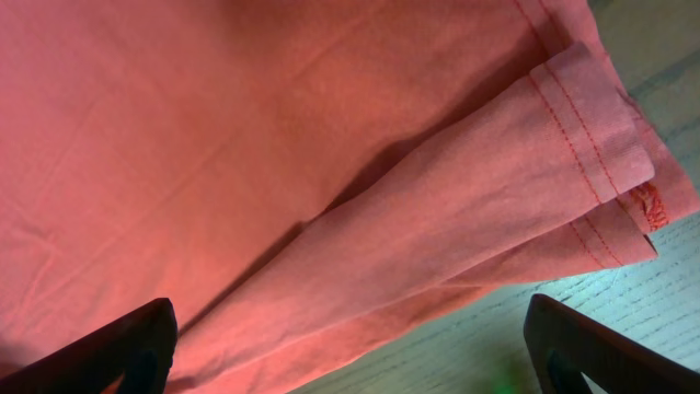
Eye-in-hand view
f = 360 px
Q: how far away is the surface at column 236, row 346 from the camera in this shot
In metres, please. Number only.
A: 0.27
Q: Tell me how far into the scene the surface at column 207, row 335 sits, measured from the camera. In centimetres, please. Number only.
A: 27
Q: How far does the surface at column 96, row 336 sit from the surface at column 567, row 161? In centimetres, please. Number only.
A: 15
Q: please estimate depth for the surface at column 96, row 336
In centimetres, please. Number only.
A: 7
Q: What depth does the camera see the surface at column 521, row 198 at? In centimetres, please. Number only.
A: 14
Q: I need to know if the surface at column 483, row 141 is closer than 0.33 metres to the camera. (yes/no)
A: yes
